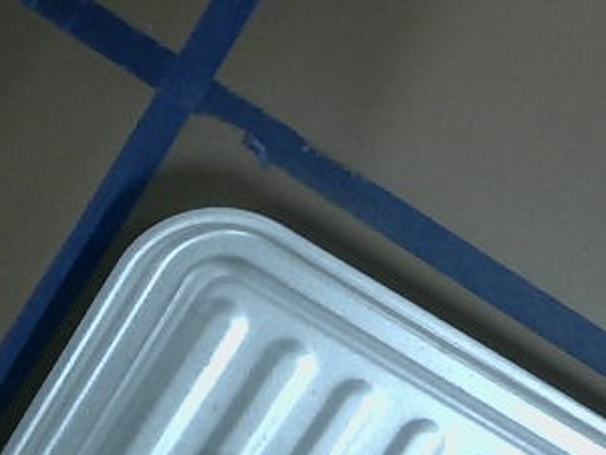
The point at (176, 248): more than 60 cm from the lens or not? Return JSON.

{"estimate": false}

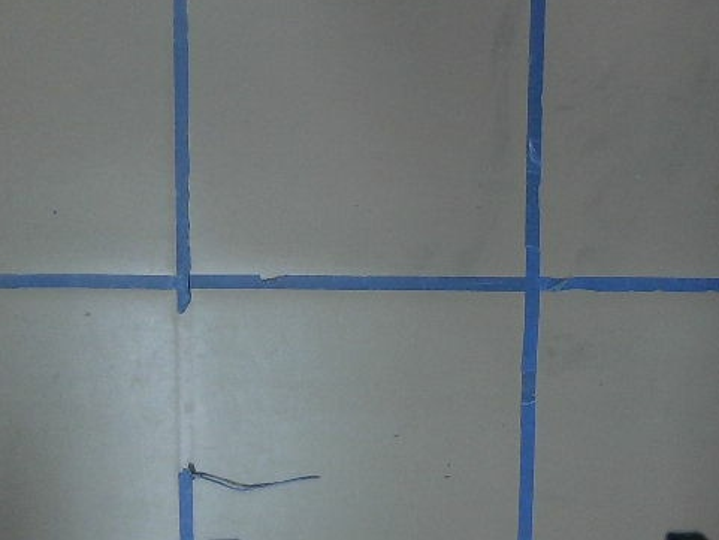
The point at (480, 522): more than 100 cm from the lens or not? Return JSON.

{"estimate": false}

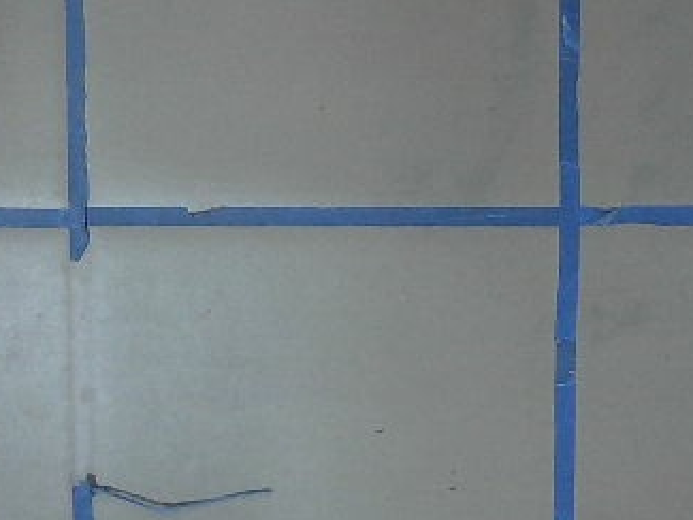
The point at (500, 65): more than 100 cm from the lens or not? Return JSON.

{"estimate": false}

